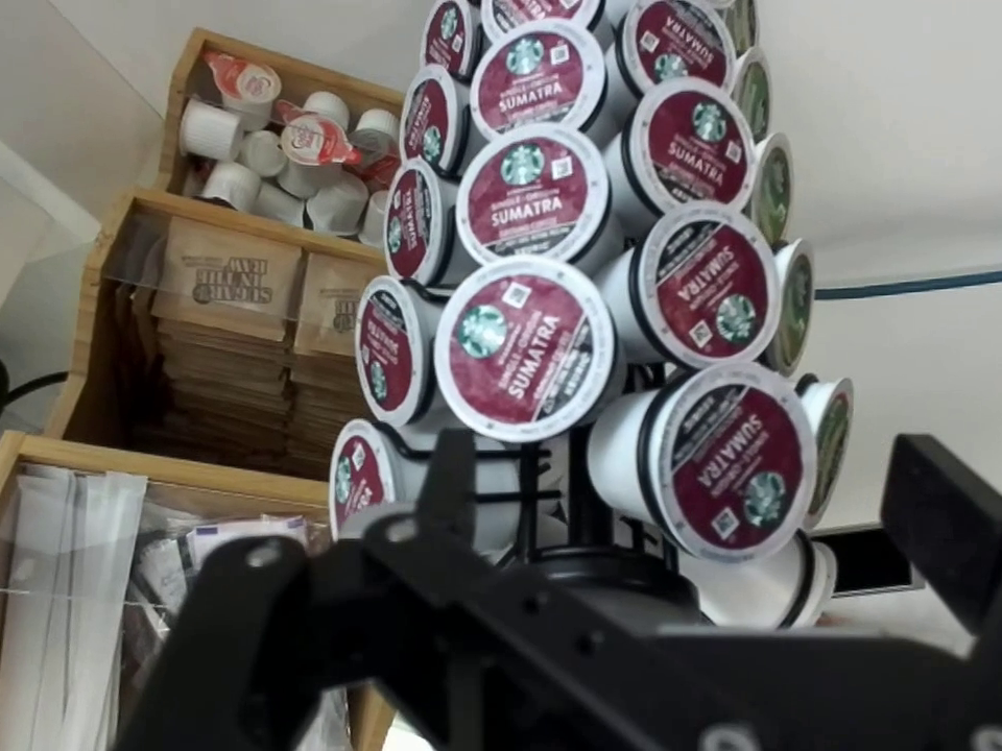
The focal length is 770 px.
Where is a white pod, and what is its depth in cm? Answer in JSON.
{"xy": [704, 450], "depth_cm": 18.6}
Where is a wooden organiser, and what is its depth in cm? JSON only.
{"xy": [305, 76], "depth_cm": 46.3}
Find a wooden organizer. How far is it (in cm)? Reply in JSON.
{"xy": [198, 488], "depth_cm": 31.3}
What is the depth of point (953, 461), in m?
0.141
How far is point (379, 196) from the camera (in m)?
0.487
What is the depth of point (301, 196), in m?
0.494
